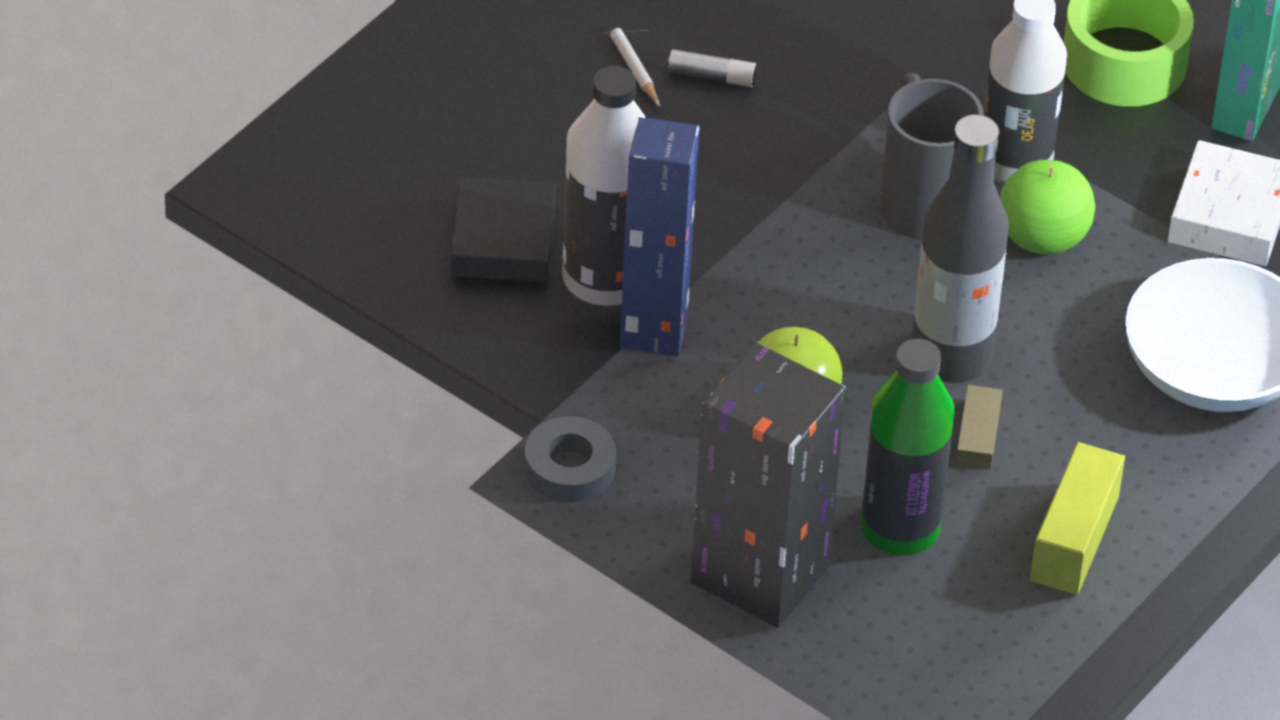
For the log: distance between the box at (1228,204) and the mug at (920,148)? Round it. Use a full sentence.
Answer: Taking depth into account, the box at (1228,204) and the mug at (920,148) are 24 cm apart.
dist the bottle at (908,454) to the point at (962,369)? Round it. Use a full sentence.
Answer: The estimated distance from the point at (962,369) to the bottle at (908,454) is 20 cm.
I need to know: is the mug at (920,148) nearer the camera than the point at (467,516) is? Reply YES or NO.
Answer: YES
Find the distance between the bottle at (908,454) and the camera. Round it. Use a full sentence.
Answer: Judging by eye, the bottle at (908,454) is 377 cm from the camera.
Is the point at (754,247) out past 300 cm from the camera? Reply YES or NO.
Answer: YES
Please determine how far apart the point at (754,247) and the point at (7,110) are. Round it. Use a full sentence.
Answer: The vector from the point at (754,247) to the point at (7,110) has a length of 138 cm.
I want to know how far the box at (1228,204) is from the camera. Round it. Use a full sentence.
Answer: The distance between the lens and the box at (1228,204) is 405 cm.
